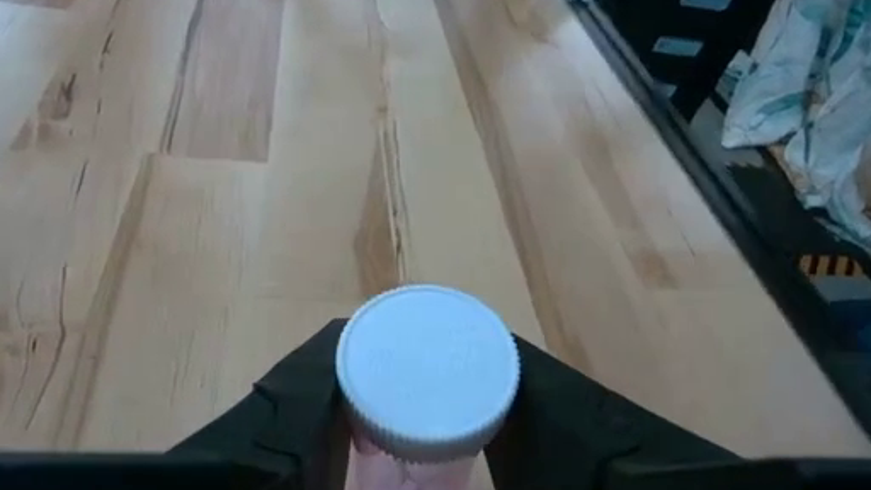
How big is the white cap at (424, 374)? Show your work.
Physical size ≈ 2.6 cm
Edges: (337, 374), (519, 374)
Size in pixels = 519 - 337 = 182 px
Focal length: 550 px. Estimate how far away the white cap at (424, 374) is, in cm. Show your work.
Depth = focal length · physical size / size in pixels = 550 · 2.6 / 182 = 7.9 cm
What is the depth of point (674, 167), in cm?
24.8
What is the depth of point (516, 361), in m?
0.080
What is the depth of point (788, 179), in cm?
194.6
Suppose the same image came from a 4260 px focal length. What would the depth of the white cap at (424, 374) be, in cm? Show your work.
Depth = focal length · physical size / size in pixels = 4260 · 2.6 / 182 = 60.9 cm
